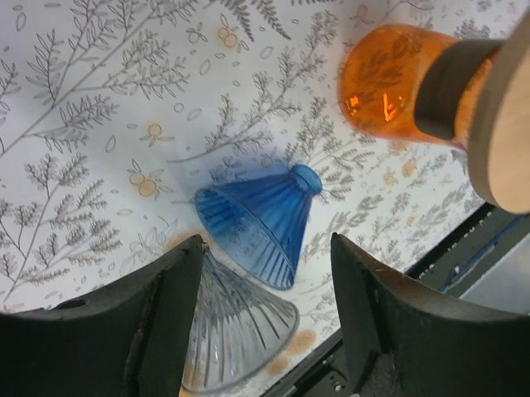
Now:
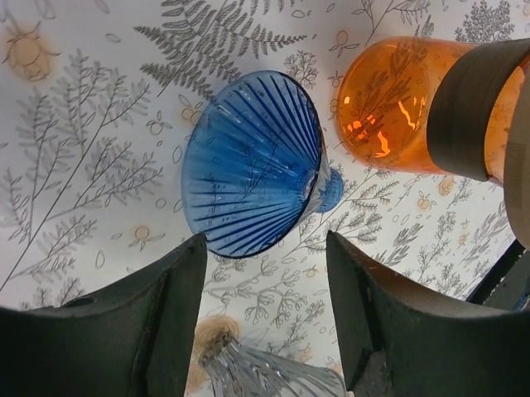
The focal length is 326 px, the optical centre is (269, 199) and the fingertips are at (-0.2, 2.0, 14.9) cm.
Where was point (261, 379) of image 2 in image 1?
[227, 295]
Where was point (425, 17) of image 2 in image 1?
[427, 18]
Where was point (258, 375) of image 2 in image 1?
[225, 291]
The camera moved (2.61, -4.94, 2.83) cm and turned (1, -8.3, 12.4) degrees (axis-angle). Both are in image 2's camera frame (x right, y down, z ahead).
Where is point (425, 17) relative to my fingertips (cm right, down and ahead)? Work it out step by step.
Same point in image 1: (427, 18)
Lens distortion: small
With the camera's turn undone = (427, 18) rotated by (-1, 8.3, -12.4) degrees = (441, -25)
Parallax in y = -25 − 17 = -42 px
Pixels from centre = -25 − 199 = -224 px
Depth = (focal length × move down − pixels from centre × move ahead) / parallax = (326 × (-4.94) − (-224) × 2.83) / (-42) = (-1610.44 − (-633.92)) / (-42) = -976.52 / (-42) = 23.3 cm
Right of the camera ≈ 11.2 cm
Down from the camera ≈ -13.2 cm
Offset = (right, down, depth) − fingertips = (11.2, -13.2, 23.3) − (-0.2, 2.0, 14.9) = (11.4, -15.2, 8.4) cm
Between the fingers? no
